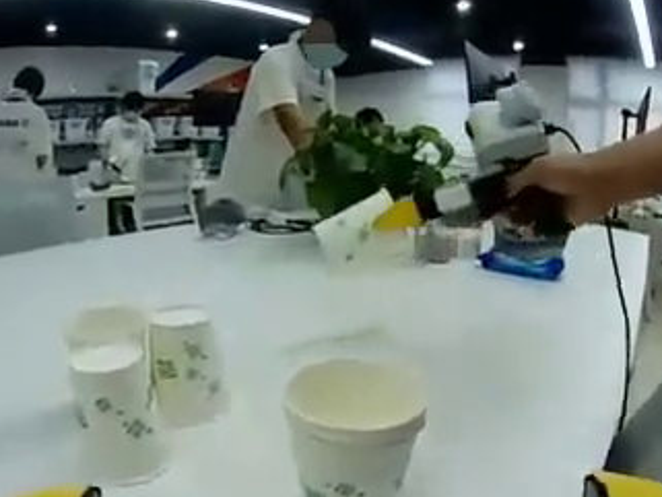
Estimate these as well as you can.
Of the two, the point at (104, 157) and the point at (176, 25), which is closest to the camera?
the point at (104, 157)
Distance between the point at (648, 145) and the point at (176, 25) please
5.89 m
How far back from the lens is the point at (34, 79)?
2.01 m
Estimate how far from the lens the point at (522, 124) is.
0.37 m
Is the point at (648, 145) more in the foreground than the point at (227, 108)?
yes
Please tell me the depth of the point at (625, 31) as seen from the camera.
3.95 m
